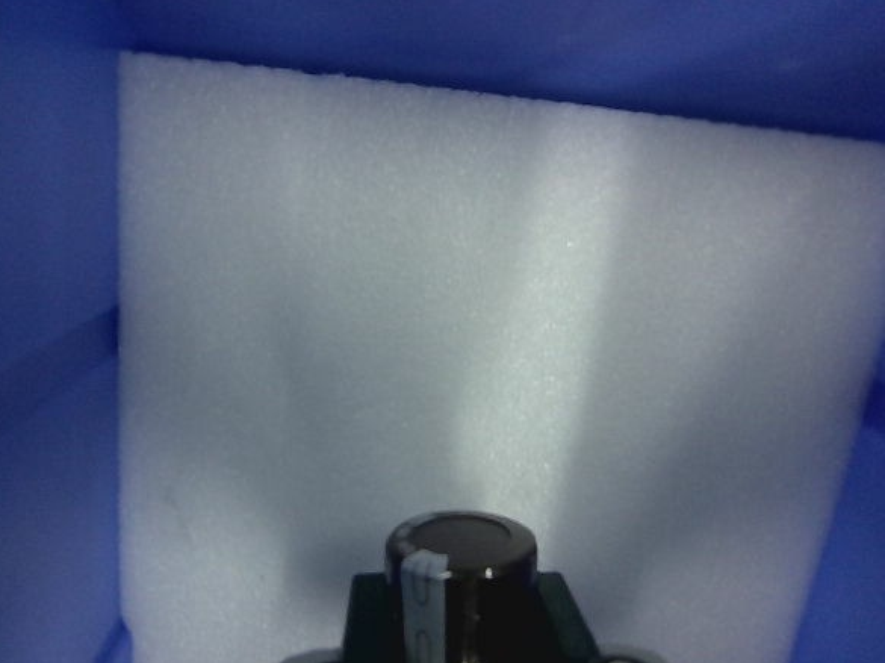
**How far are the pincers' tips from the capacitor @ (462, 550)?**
approximately 3.3 cm

